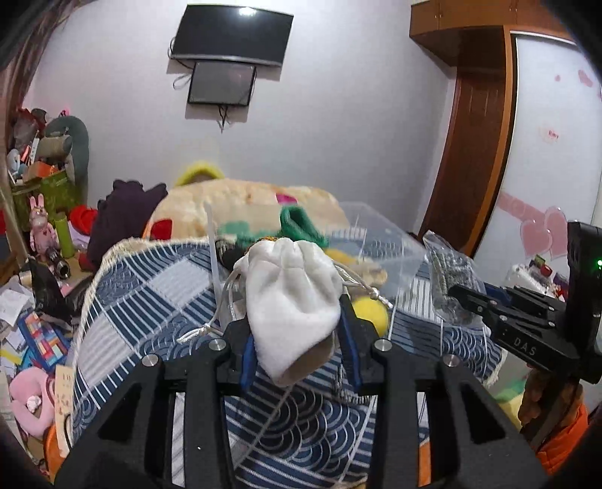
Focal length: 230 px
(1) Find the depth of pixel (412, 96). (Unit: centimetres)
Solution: Roughly 160 centimeters from the viewpoint.
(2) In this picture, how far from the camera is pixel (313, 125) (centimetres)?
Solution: 151 centimeters or so.
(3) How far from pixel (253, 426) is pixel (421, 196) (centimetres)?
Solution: Straight line: 253 centimeters.
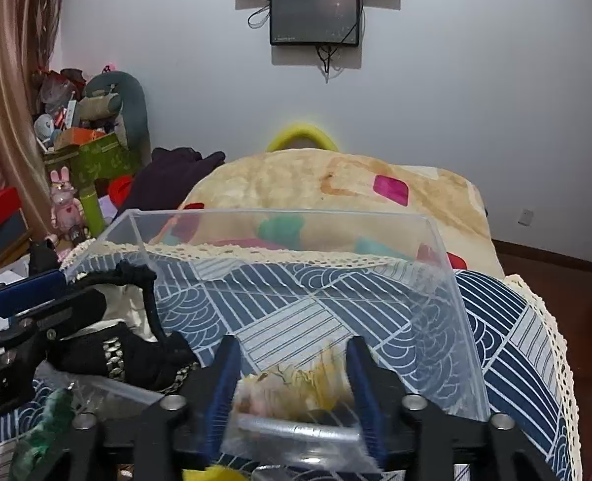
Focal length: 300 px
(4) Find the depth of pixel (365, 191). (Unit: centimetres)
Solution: Roughly 65 centimeters from the viewpoint.
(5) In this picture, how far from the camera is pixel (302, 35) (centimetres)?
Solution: 113 centimeters or so.
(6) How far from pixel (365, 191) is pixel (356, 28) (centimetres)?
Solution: Straight line: 92 centimeters.
